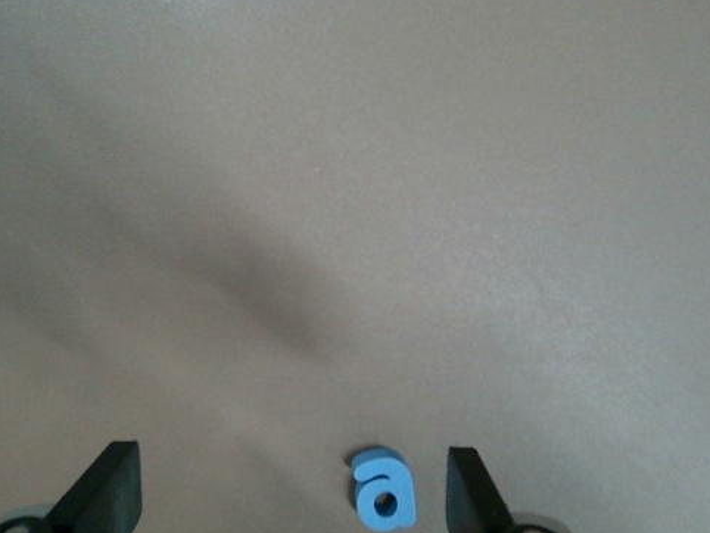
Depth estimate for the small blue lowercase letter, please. 9.1 inches
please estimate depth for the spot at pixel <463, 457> 5.6 inches
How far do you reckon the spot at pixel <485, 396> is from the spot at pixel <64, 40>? 8.2 inches
